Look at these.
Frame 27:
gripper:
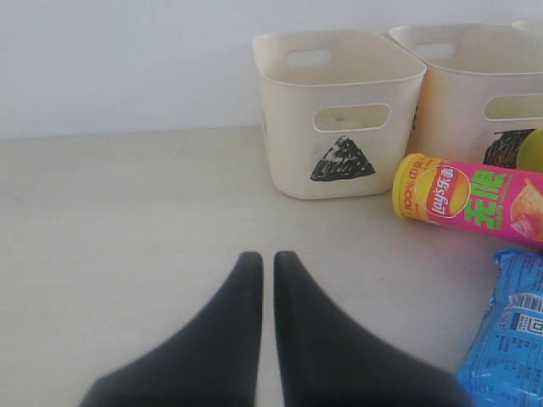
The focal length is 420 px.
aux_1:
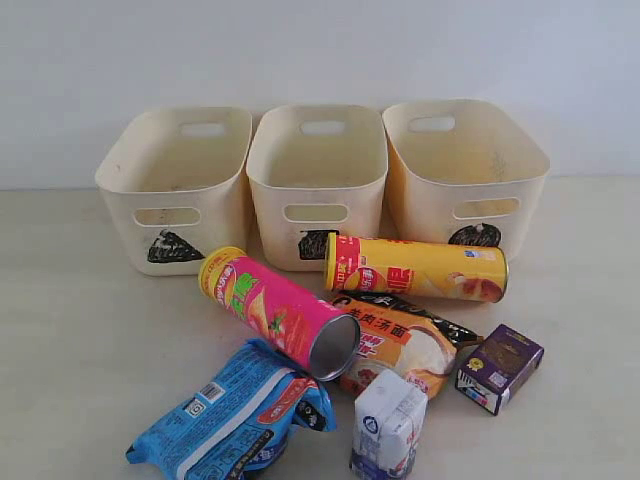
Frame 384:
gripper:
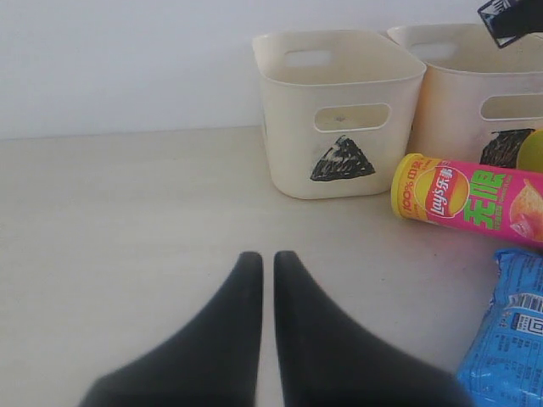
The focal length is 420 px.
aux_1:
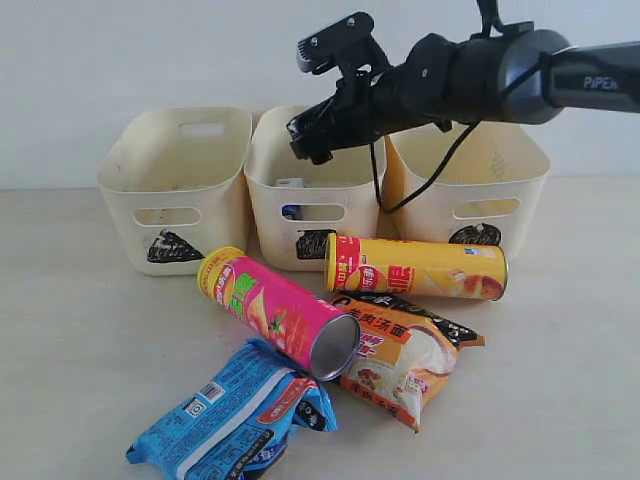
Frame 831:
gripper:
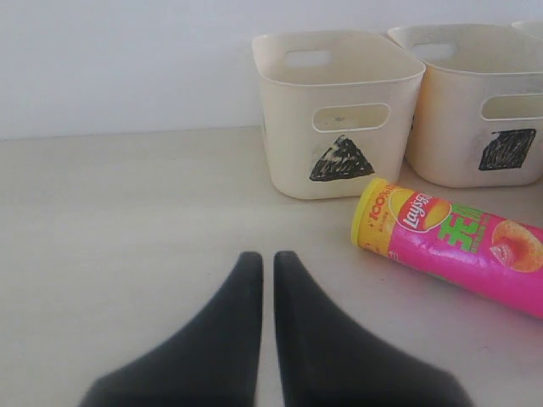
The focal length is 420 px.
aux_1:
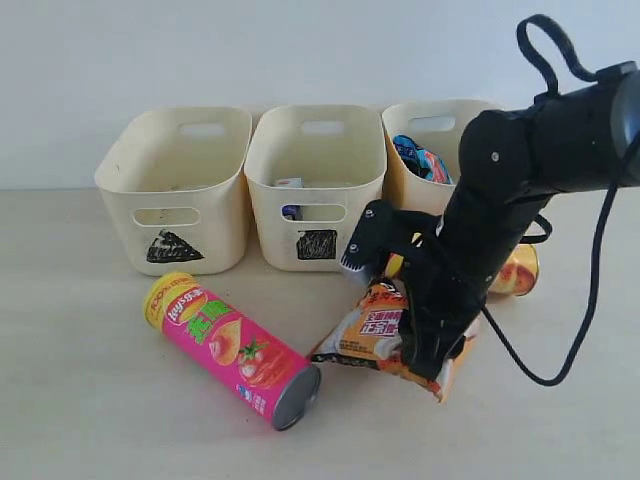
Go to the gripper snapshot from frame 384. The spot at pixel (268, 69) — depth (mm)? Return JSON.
{"answer_mm": 615}

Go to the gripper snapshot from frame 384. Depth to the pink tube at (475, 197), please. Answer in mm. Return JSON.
{"answer_mm": 344}

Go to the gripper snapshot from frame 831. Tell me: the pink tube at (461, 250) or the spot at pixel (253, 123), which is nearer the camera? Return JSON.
{"answer": "pink tube at (461, 250)"}

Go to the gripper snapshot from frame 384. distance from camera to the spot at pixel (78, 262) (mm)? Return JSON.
{"answer_mm": 412}

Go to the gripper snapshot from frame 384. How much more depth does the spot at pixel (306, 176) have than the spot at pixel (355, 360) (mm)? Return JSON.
{"answer_mm": 410}

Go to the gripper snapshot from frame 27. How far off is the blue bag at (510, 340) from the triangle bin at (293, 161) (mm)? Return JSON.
{"answer_mm": 268}

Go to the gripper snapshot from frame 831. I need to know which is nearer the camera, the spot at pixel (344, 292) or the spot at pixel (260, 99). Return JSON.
{"answer": "spot at pixel (344, 292)"}

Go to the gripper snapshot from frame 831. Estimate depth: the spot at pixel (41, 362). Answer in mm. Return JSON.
{"answer_mm": 316}

